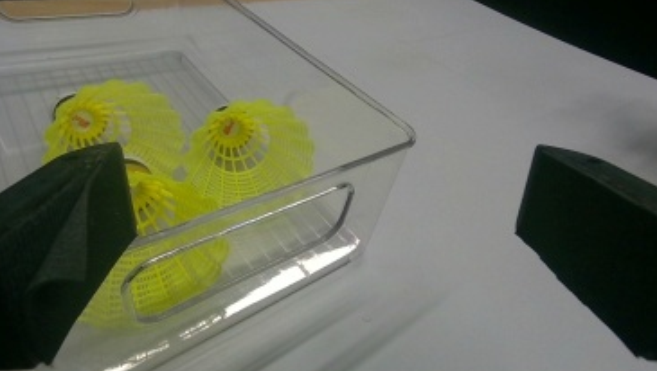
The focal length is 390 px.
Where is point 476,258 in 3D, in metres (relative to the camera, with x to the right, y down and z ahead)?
(0.083, 0.041, 0.225)

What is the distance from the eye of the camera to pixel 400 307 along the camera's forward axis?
0.624ft

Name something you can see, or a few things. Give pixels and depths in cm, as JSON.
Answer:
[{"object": "shuttlecocks", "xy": [242, 146], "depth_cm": 19.9}]

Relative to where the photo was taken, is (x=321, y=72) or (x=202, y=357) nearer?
(x=202, y=357)

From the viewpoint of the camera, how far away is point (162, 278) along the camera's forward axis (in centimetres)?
11.7

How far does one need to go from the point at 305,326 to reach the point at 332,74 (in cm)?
11.7

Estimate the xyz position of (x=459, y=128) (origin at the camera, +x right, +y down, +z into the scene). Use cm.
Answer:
(11.0, -4.8, 33.4)

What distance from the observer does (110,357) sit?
128mm

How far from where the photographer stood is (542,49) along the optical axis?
1.816 ft

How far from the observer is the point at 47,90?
0.842ft

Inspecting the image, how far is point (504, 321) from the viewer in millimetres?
198

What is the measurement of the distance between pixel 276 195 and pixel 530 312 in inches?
6.18

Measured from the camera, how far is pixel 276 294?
17.3 centimetres

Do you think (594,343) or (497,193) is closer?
(594,343)

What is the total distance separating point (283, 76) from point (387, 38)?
0.282 m

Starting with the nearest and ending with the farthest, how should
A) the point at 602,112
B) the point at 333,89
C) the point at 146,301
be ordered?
the point at 146,301 < the point at 333,89 < the point at 602,112

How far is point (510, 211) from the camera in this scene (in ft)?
0.866

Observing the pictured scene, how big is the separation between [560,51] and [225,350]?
0.607 meters
